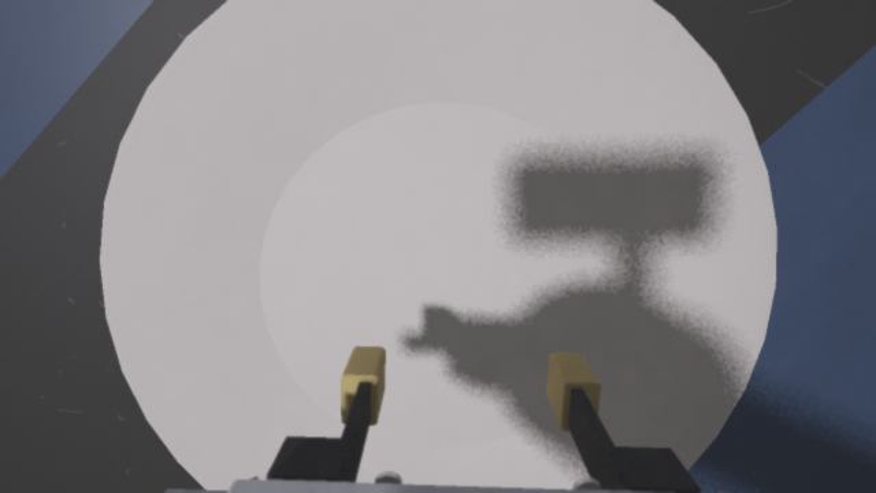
Which do the jaws come closer to, the plate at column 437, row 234 or the surface at column 40, row 189? Answer in JSON.
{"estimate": "plate"}
I'd like the distance from the camera to the surface at column 830, row 82. (in cm) Round it. Answer in JSON.
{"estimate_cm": 21}
Up-down offset from the TCP line to the surface at column 830, row 82, per the wrist camera, in cm? Round it. Answer in JSON. Use signs: + is down.
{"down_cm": -9}
Is the surface at column 186, row 315 to the gripper's left or to its right? Answer in JSON.
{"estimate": "left"}
